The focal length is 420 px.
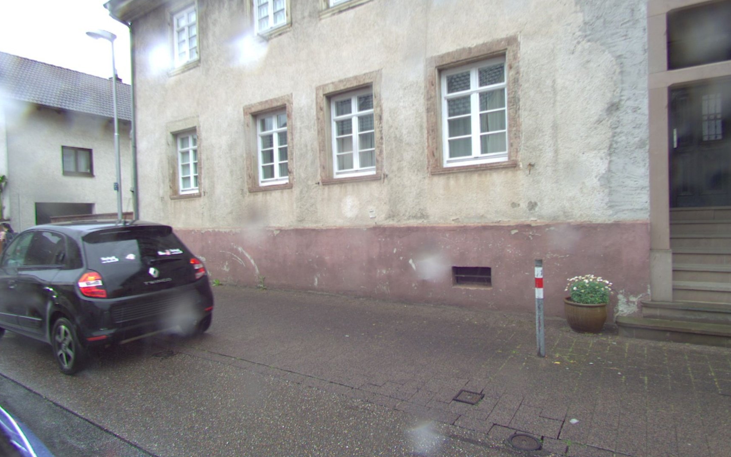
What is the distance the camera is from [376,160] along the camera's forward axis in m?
7.01

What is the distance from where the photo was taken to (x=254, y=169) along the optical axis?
8.62 metres

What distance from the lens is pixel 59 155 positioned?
18781 mm

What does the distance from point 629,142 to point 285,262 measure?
18.9 feet

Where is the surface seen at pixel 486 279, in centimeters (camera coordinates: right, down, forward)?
(173, 71, 611)

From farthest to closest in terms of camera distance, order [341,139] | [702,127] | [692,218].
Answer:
[341,139] → [702,127] → [692,218]

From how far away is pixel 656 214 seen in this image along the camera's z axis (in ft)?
16.1

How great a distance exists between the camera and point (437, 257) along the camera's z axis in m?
6.29

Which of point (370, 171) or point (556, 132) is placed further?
point (370, 171)

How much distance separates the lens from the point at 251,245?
28.1 ft

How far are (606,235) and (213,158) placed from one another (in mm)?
7611

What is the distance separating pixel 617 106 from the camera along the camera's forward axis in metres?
5.06

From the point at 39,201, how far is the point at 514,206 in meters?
20.4

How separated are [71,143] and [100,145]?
51.8 inches

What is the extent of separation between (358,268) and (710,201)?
5225mm

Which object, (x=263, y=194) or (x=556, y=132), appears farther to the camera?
(x=263, y=194)

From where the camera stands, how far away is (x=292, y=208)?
7.98m

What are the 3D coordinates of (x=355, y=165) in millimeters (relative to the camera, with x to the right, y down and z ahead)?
(-165, -1054, 7349)

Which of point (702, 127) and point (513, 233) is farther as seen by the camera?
point (702, 127)

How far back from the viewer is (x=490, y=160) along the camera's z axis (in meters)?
6.05

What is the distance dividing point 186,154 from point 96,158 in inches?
520

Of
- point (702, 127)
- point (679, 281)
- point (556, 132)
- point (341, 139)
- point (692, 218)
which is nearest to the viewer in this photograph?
point (679, 281)

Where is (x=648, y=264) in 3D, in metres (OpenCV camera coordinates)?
(3.22, 0.40, 4.89)
